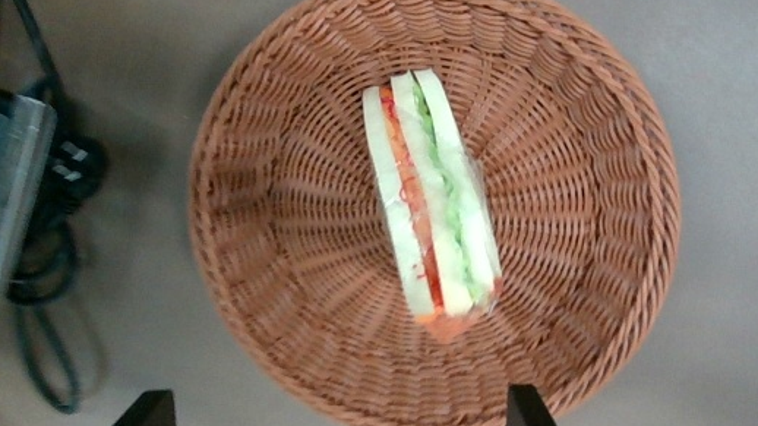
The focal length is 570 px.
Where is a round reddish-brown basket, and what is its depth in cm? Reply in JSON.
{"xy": [274, 325], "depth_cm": 38.5}
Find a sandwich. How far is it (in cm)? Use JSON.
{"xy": [430, 204], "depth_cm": 28.9}
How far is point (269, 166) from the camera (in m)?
0.383
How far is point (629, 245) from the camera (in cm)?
34.2
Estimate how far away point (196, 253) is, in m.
0.360
